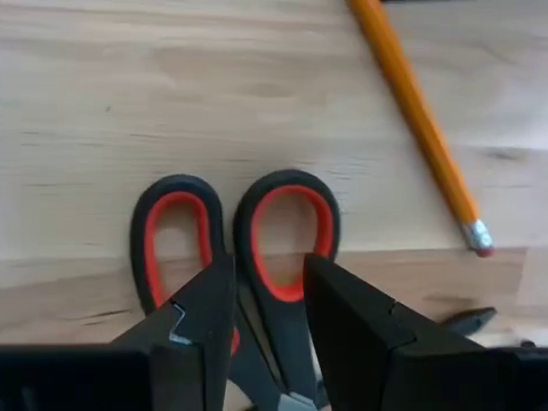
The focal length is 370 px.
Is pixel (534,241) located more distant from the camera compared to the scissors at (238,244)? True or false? True
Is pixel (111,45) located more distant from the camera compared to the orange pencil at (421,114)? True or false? False
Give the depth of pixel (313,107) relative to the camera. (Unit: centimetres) 13.3 centimetres
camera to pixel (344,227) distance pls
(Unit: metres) 0.148 metres
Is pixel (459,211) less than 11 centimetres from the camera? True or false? False
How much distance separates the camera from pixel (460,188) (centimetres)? 15.3 centimetres
